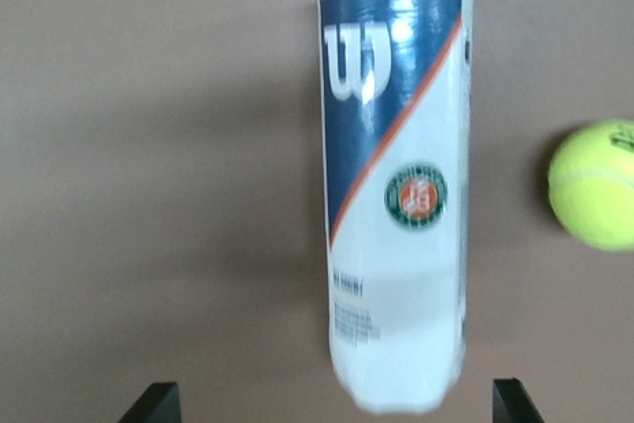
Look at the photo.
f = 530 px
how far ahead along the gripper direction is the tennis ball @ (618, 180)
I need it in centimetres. 9.4cm.
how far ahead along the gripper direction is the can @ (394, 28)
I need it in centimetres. 6.7cm.
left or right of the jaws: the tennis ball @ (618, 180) Right.
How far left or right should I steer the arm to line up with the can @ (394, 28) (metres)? 0.020m right.
